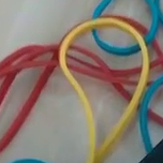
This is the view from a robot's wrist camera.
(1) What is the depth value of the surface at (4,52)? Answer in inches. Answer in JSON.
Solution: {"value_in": 5.8}
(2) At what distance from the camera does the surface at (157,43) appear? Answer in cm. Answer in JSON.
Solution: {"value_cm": 12.7}
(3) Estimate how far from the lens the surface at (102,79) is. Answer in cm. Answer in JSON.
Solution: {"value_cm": 12.7}
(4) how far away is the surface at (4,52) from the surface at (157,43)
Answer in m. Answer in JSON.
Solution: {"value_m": 0.059}
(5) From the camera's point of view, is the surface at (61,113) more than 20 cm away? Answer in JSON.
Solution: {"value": false}
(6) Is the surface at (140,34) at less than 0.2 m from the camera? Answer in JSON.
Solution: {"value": true}
